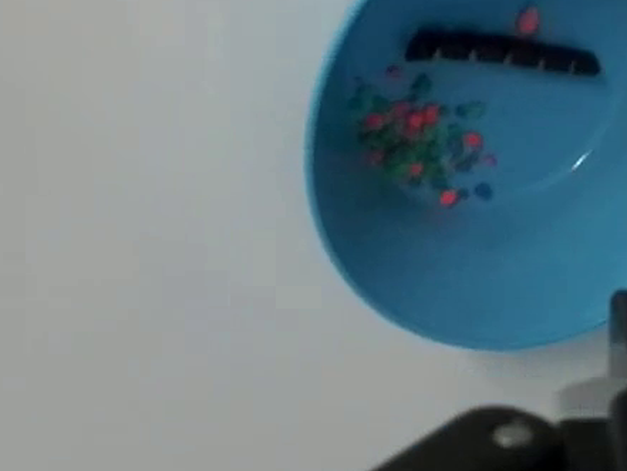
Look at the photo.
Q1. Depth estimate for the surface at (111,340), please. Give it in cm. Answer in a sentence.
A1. Along the camera's viewing axis, the surface at (111,340) is 42.2 cm out.

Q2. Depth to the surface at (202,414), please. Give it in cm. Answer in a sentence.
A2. The range from the camera to the surface at (202,414) is 45.2 cm.

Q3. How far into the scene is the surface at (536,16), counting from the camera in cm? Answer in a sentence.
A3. The depth at the surface at (536,16) is 38.0 cm.

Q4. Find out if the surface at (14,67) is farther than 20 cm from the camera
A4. Yes

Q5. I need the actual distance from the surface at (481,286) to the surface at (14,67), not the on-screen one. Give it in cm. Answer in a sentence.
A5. The surface at (481,286) and the surface at (14,67) sit about 18.6 cm from each other.

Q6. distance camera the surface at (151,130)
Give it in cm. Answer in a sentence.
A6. From the viewpoint of this photo, the surface at (151,130) is 38.1 cm away.

